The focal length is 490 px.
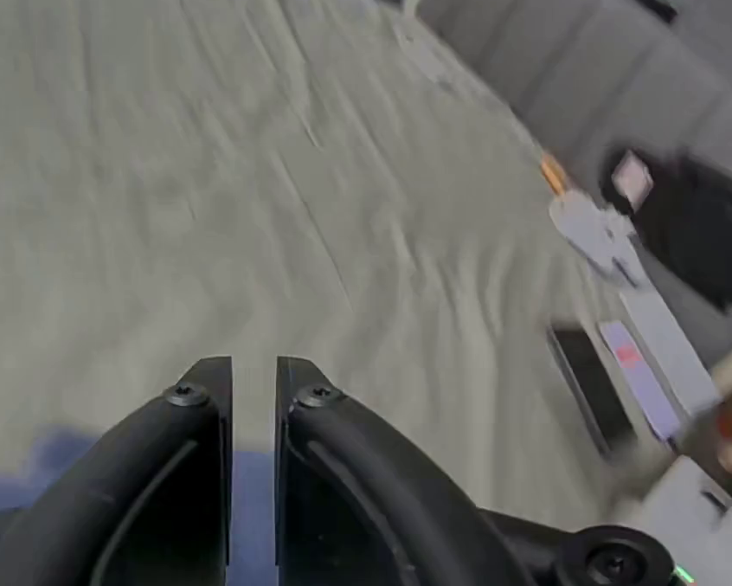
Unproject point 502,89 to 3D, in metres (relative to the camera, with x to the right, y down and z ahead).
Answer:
(0.320, -0.430, 1.019)

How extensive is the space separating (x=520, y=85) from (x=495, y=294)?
0.632 meters

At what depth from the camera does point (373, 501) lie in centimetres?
7.4

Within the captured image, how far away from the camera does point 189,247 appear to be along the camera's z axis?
0.372m

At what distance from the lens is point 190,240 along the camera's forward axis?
14.86 inches

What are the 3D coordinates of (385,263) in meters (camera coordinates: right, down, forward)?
(0.019, -0.029, 0.496)

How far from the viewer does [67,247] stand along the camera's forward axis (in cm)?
30.5

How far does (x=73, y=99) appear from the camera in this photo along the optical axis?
383 millimetres

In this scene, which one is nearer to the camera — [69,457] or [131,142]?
[69,457]

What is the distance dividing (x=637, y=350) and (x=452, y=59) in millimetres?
789

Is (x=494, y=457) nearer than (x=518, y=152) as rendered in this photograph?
Yes

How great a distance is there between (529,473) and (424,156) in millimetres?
443

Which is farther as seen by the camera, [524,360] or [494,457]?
[524,360]

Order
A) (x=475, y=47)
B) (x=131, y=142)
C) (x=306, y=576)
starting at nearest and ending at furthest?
(x=306, y=576) → (x=131, y=142) → (x=475, y=47)

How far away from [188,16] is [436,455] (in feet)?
2.108

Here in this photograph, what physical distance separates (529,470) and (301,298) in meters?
0.261

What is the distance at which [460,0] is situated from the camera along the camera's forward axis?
3.462ft

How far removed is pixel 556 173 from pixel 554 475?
2.102 ft

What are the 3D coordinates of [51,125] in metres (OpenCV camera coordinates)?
(-0.274, -0.135, 0.351)

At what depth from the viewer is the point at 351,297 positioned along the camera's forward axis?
0.443 metres

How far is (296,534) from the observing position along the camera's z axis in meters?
0.093

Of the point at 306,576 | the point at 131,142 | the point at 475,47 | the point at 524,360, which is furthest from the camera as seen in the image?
the point at 475,47

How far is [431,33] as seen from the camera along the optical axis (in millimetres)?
1145
